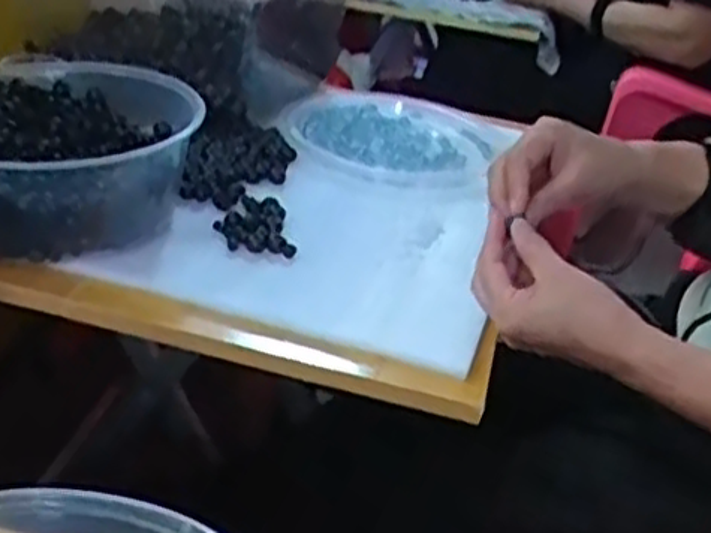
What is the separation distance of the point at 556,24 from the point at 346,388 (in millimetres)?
931

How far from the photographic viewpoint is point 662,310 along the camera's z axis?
86.7cm

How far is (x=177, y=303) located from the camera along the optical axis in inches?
25.69

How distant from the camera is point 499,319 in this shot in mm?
639

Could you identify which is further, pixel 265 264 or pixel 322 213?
pixel 322 213

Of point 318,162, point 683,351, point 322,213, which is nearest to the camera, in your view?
point 683,351

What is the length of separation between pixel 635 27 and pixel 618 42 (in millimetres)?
61

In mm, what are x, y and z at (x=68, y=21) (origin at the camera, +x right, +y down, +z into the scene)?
(-303, -258, 969)

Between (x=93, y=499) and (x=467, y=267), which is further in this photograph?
(x=467, y=267)

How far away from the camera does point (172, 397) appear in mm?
872

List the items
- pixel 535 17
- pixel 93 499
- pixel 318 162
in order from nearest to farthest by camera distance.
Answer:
pixel 93 499 < pixel 318 162 < pixel 535 17

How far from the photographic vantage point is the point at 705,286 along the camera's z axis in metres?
0.751

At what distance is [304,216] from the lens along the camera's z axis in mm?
765

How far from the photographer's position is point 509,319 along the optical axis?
0.632 metres

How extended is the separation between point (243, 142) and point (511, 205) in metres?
0.305

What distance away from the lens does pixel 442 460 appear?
26.24 inches

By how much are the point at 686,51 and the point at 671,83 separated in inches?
3.11

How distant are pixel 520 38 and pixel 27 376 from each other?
82.6 centimetres

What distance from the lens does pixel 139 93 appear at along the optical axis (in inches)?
30.46

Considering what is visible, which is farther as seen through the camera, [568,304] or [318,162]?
[318,162]

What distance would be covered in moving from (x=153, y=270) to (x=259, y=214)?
0.379ft

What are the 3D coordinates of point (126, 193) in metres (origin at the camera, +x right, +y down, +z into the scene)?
(-0.165, -0.052, 0.667)

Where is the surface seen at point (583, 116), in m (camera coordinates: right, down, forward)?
(0.347, -0.230, 1.442)
